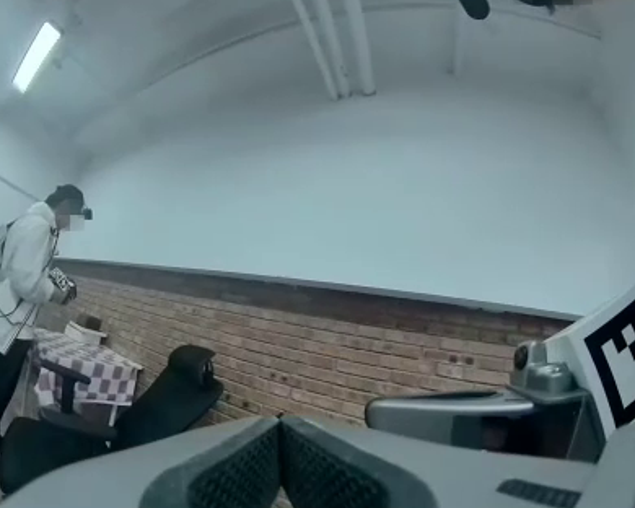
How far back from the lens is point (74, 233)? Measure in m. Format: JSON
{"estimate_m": 2.000}
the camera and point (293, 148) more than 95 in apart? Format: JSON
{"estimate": false}
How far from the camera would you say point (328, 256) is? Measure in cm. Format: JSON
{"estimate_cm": 114.0}
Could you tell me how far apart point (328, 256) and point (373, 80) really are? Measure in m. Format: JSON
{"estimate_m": 1.286}
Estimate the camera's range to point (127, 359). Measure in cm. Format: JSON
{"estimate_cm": 127.4}
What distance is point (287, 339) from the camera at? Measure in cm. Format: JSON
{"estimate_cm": 113.9}
